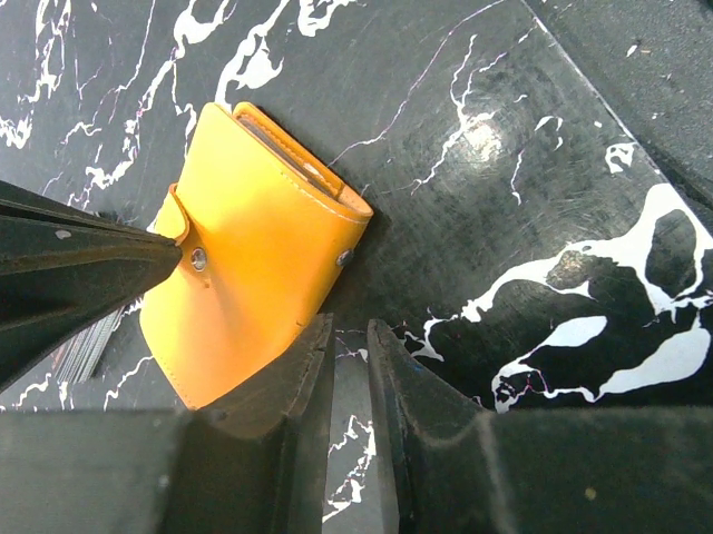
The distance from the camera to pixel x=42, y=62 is 287 mm.
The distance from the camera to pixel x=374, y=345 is 123 mm.
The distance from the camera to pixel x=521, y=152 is 123 mm.
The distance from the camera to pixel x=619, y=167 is 110 mm.
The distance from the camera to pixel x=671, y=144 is 118 mm.
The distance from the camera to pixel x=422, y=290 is 143 mm.
